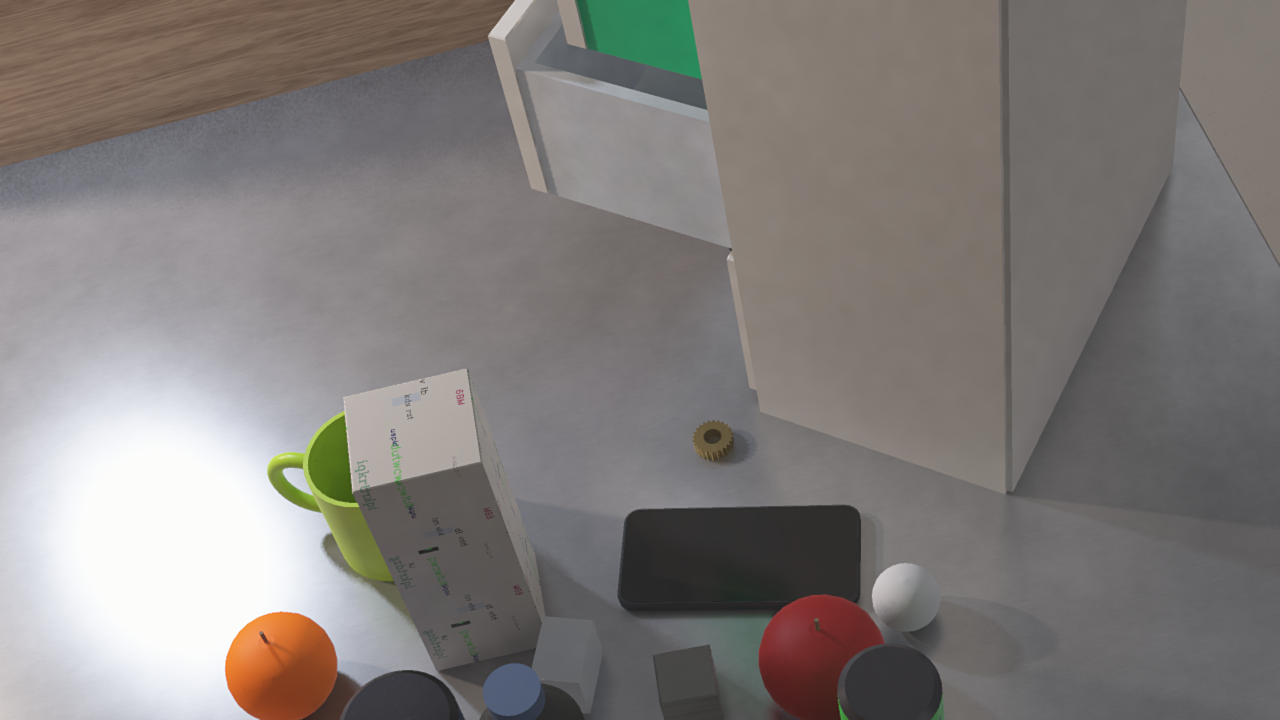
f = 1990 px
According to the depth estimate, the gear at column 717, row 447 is 1268 mm from the camera.
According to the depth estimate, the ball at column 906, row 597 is 1148 mm from the camera.
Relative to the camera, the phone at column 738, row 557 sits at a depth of 1216 mm.
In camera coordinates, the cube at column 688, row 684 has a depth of 1138 mm.
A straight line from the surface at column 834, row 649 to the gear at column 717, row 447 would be 205 mm long.
